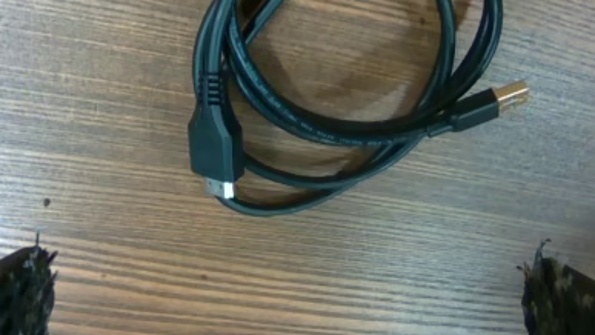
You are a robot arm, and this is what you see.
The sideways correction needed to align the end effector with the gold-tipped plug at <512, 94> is 82 millimeters to the right.
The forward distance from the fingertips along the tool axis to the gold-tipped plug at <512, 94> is 100 millimeters.
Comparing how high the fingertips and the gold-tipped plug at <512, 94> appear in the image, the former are lower.
